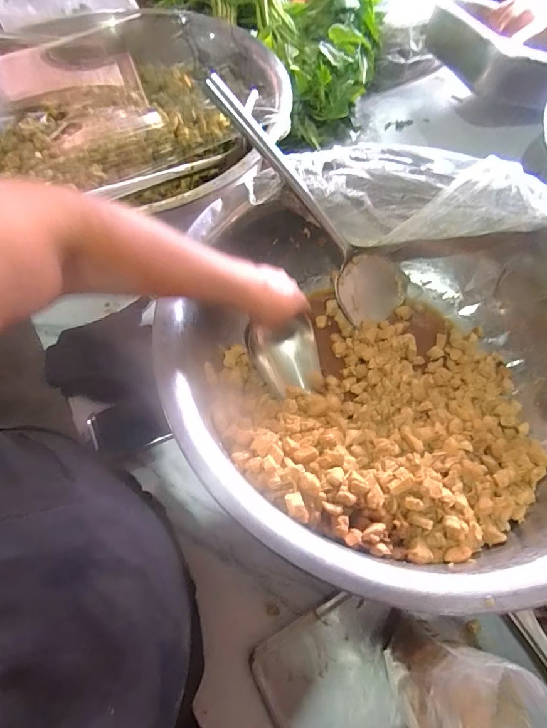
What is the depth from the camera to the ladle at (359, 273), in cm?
58.6
